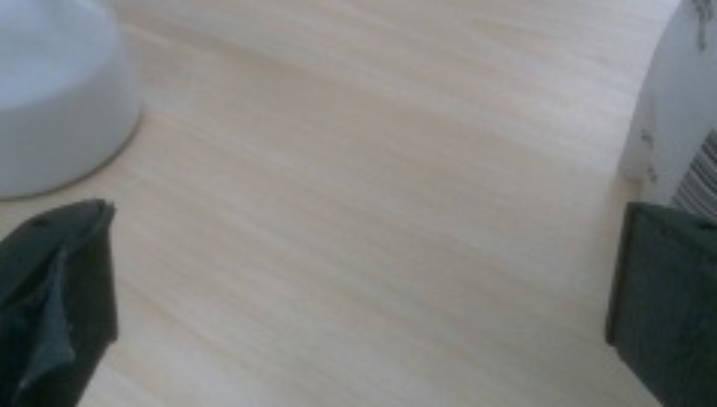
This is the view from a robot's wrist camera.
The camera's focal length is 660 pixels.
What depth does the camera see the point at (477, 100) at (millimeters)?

249 millimeters or so.

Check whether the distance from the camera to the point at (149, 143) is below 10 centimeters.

no

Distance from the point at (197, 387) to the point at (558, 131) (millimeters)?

They're about 151 millimeters apart.

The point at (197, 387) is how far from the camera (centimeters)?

It's 16.5 centimeters away.

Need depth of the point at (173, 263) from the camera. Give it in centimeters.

Roughly 19.4 centimeters from the viewpoint.

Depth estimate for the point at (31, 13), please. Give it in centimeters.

Approximately 17.7 centimeters.

